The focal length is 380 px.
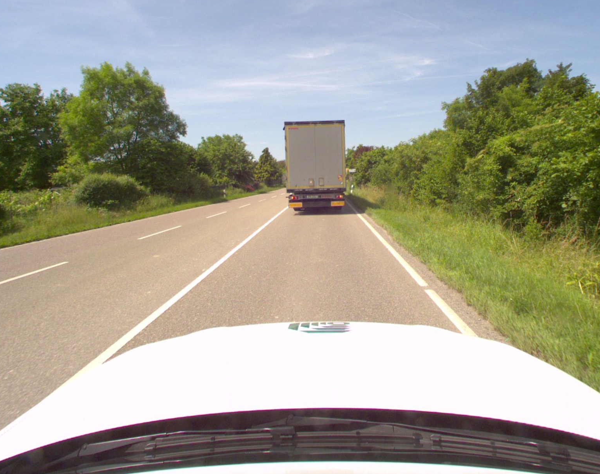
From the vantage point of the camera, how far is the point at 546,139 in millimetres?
8691

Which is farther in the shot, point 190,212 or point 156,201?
point 156,201

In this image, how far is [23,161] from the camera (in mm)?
44705

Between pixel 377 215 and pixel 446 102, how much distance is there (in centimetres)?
3325

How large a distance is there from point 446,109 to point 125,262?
40.6m

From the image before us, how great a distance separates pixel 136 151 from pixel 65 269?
73.1ft

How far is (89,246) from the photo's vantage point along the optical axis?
1015cm

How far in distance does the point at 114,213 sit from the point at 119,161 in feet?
29.4

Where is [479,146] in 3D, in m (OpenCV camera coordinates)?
(6.72, -3.35, 13.55)

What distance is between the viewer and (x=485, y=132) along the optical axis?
13.5m

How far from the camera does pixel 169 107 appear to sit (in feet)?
98.8

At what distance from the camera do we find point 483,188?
1103cm

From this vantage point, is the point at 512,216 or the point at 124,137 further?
the point at 124,137

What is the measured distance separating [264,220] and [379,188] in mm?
18493

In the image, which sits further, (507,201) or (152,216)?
(152,216)

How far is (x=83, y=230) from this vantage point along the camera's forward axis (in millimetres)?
14445

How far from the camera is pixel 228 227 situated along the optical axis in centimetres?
1274

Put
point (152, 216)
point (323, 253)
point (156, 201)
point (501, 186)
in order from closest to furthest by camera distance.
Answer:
point (323, 253)
point (501, 186)
point (152, 216)
point (156, 201)

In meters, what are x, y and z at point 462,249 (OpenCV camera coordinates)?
(3.12, 0.21, 7.28)

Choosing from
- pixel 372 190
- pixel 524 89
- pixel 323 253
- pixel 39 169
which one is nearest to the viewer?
pixel 323 253

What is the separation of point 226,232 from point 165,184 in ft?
60.0

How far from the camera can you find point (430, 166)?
707 inches

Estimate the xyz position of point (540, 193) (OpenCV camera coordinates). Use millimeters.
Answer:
(5863, -1061, 8936)
